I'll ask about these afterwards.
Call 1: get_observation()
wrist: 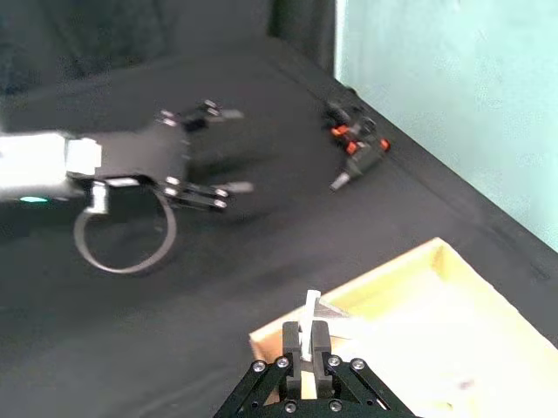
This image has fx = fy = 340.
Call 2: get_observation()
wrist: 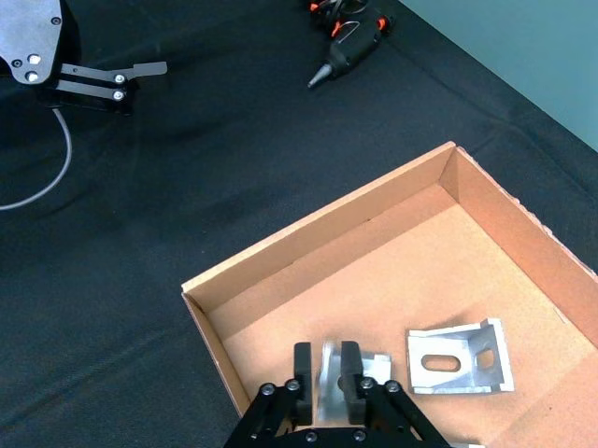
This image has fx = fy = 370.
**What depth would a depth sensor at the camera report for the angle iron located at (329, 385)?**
18.2 centimetres.

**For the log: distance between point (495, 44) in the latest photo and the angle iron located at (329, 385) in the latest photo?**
33.3 centimetres.

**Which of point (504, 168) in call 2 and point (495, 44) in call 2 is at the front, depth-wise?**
Point (504, 168) in call 2.

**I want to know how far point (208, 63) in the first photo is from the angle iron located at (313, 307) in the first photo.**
59.7 centimetres.

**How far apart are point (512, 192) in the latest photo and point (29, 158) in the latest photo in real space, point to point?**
38.4 centimetres.

